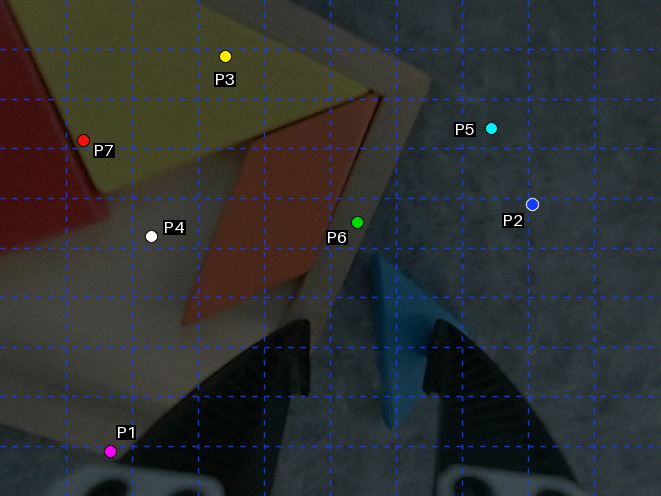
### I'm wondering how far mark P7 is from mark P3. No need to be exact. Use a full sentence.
The distance from mark P3 to mark P7 is 4cm.

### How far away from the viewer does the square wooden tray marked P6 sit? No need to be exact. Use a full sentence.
Seen from the camera, the square wooden tray marked P6 lies at a depth of 12cm.

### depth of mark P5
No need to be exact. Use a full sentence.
The camera's distance to mark P5 comes out to 13cm.

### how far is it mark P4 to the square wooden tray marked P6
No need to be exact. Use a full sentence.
Going straight from mark P4 to the square wooden tray marked P6 covers 5cm.

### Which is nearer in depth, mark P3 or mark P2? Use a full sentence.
Depth-wise, of mark P3 and mark P2, the nearer is mark P3.

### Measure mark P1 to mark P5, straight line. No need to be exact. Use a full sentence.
The distance separating mark P1 and mark P5 is roughly 13cm.

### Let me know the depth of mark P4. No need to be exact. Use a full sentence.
The camera sees mark P4 at a depth of 12cm.

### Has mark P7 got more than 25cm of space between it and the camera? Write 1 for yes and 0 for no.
0

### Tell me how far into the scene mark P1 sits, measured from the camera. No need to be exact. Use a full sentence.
Mark P1 appears at a camera distance of 12cm.

